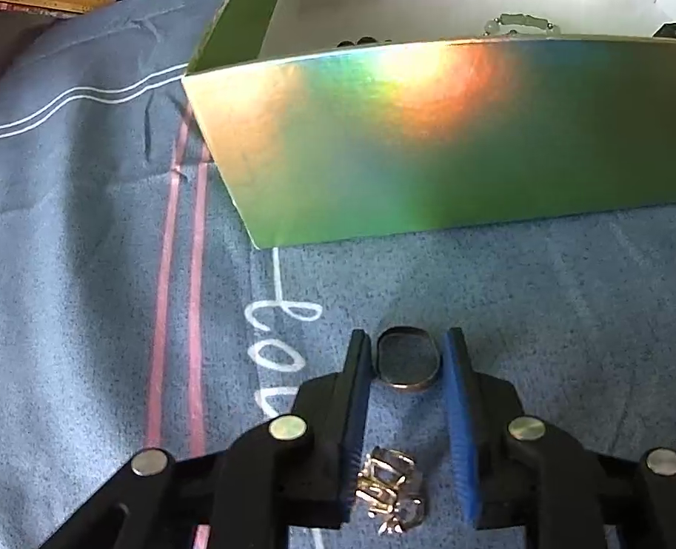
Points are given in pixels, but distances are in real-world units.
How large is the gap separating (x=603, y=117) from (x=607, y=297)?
5.9 cm

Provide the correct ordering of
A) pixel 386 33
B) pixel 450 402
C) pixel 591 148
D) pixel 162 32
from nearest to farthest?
pixel 450 402 → pixel 591 148 → pixel 386 33 → pixel 162 32

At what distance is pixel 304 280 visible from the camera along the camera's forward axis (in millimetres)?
153

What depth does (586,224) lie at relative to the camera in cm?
14.6

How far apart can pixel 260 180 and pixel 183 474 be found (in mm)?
86

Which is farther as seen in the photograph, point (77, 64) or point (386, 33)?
point (77, 64)

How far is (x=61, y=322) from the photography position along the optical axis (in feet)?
0.519

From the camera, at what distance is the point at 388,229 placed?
0.153 metres

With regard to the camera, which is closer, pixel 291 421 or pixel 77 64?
pixel 291 421

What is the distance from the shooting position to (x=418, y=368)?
0.128 metres

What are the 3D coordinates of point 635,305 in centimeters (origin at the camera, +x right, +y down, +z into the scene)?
(9.6, 1.3, 12.5)

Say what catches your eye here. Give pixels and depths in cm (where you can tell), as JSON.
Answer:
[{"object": "blue striped cloth", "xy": [33, 275], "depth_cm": 17.6}, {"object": "plain oval ring", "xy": [406, 366]}]

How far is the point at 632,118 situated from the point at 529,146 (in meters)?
0.034

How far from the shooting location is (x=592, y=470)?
6.3cm

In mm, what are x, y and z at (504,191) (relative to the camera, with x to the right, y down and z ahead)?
(53, -26, 136)

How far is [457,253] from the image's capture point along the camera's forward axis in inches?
5.87

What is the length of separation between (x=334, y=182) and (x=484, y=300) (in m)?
0.059

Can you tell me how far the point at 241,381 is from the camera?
0.137 meters
